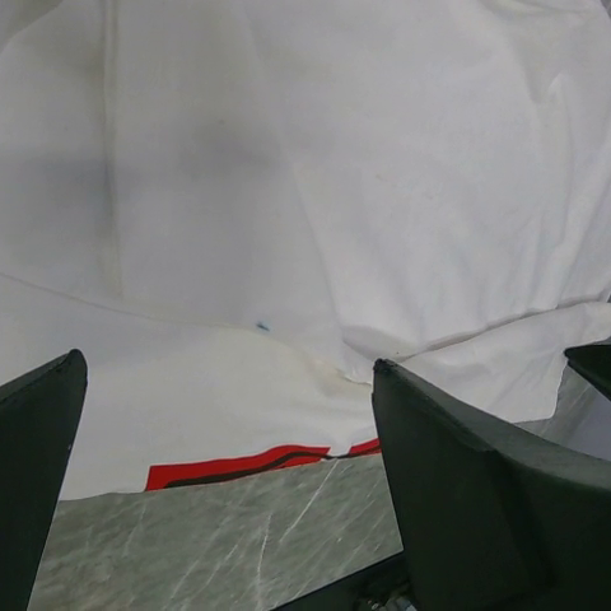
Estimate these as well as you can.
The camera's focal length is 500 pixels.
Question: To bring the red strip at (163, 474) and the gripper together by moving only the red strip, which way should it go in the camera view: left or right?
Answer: right

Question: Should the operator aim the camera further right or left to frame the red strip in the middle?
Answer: left

